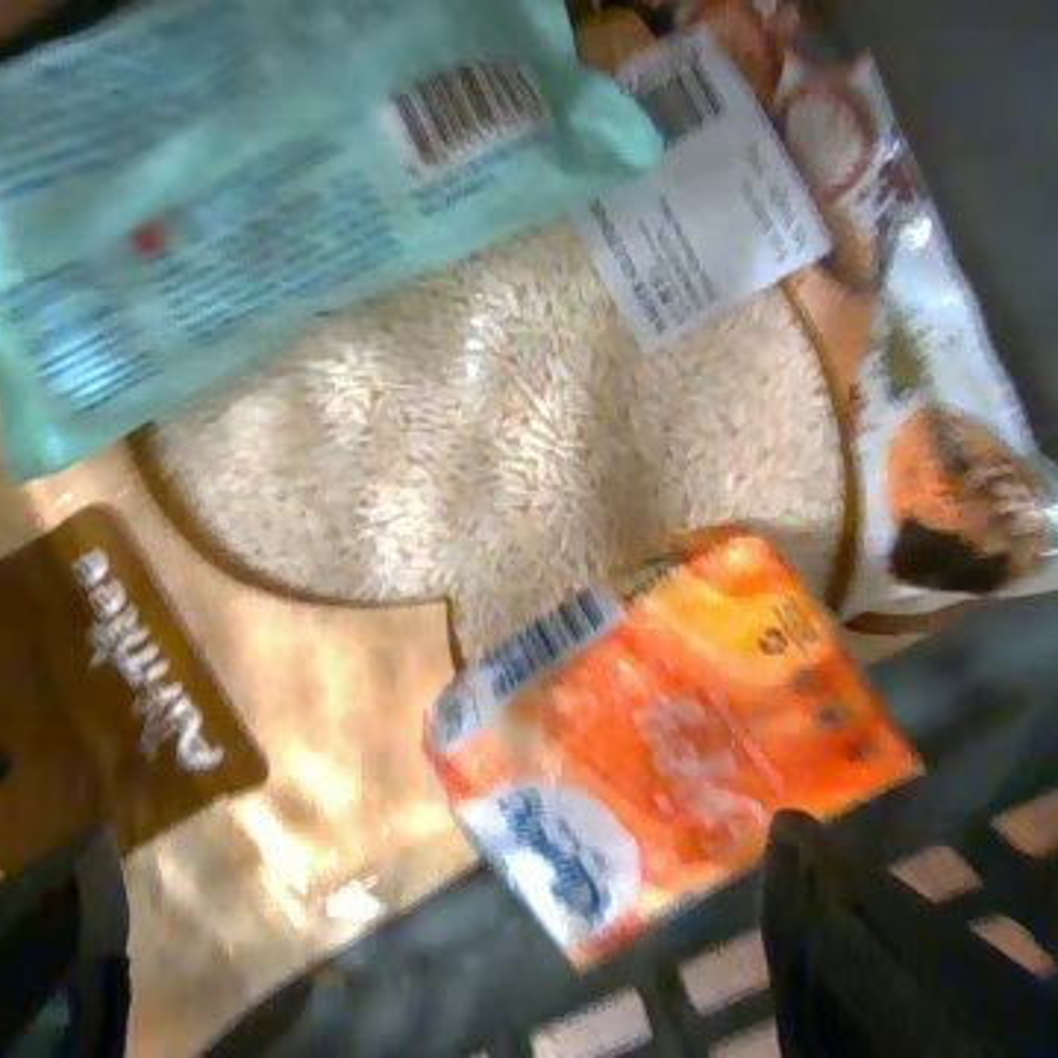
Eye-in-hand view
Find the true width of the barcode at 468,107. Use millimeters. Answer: 12 mm
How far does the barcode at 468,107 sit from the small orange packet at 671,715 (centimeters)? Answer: roughly 10.4 cm
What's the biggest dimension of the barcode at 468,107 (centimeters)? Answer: Maybe 2.3 cm.
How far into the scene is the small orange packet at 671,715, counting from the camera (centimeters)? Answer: Approximately 16.1 cm.
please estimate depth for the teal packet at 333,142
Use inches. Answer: Depth: 6.0 in.
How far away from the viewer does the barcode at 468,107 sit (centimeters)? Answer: 15.0 cm, roughly.
